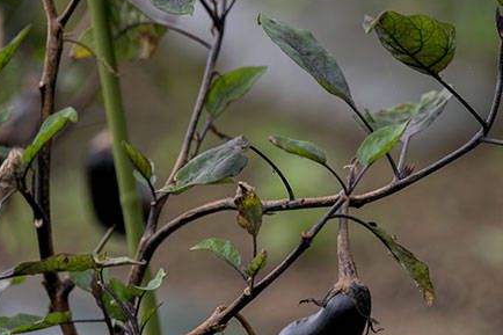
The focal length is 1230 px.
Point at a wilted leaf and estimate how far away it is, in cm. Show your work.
Pixel: (308, 56)
Opposite edges: (260, 15), (351, 97)
Apparent size = √((351 − 260)² + (97 − 15)²) = 122 px
True size ≈ 8.9 cm
Distance from the camera = focal length × true size ÷ apparent size = 1230 × 8.9 ÷ 122 = 89.7 cm
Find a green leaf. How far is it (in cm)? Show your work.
Pixel: (68, 264)
Opposite edges: (13, 269), (135, 260)
Apparent size = √((135 − 13)² + (269 − 260)²) = 122 px
True size ≈ 9.0 cm
Distance from the camera = focal length × true size ÷ apparent size = 1230 × 9.0 ÷ 122 = 90.7 cm
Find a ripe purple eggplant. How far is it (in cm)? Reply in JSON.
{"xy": [328, 325], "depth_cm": 89.1}
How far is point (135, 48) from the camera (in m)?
1.184
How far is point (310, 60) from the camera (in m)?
0.893
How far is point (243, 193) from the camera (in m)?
0.883
